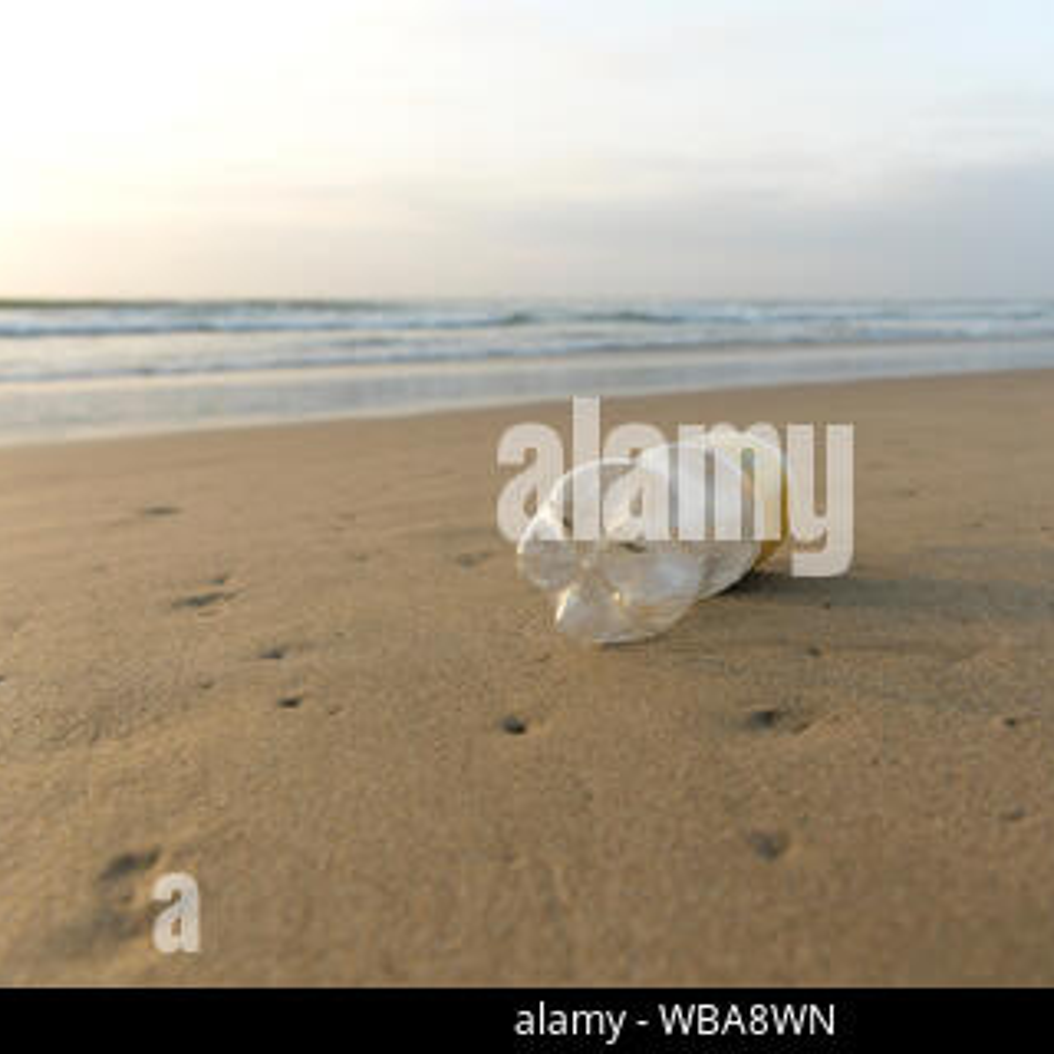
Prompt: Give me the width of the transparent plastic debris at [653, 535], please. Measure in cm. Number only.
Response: 6.2

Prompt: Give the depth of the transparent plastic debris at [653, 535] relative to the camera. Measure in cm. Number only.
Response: 44.3

